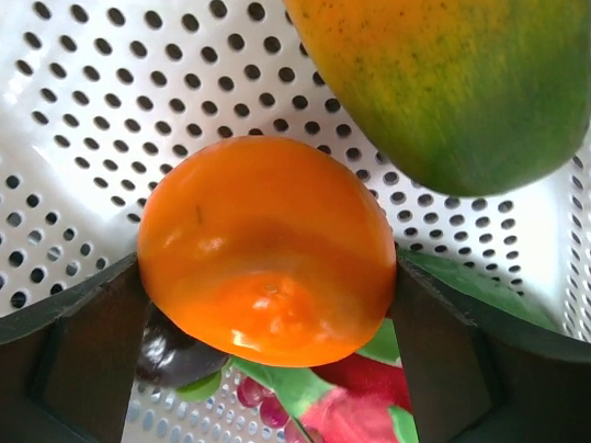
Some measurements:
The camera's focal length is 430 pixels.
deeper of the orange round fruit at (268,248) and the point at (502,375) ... orange round fruit at (268,248)
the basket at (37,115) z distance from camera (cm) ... 16
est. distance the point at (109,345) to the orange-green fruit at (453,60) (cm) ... 10
